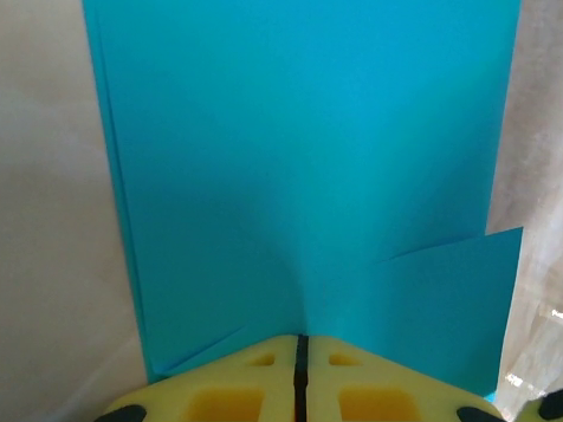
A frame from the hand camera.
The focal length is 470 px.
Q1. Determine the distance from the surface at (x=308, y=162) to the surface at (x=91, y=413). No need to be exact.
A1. They're about 2 inches apart.

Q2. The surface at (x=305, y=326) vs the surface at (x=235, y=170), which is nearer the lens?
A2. The surface at (x=235, y=170) is in front.

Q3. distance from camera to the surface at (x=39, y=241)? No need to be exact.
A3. The depth is 2 inches.

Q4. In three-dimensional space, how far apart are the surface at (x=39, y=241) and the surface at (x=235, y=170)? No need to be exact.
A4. approx 1 inch

